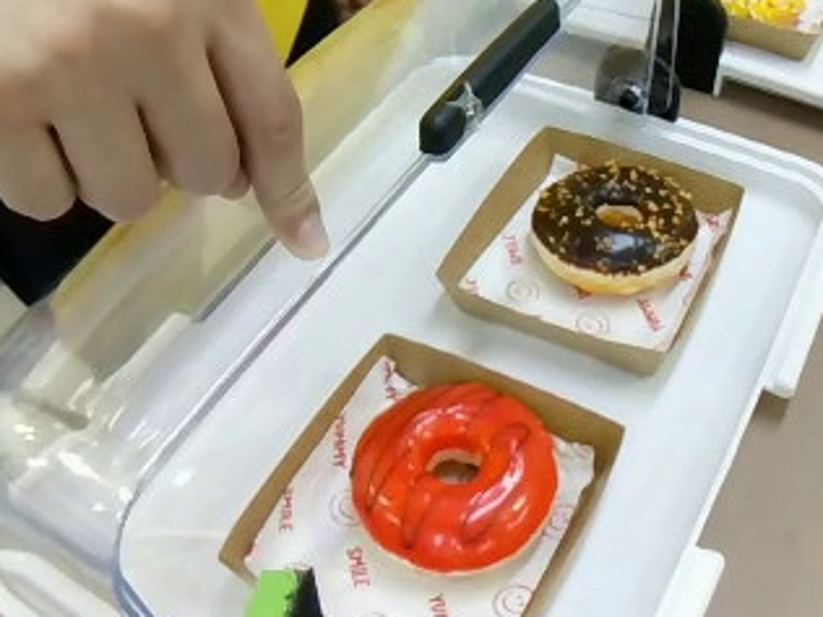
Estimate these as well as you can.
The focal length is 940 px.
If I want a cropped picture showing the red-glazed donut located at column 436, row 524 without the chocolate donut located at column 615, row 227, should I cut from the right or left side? Right
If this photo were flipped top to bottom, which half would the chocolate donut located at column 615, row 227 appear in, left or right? Right
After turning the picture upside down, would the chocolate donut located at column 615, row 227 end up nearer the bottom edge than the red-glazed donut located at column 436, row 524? Yes
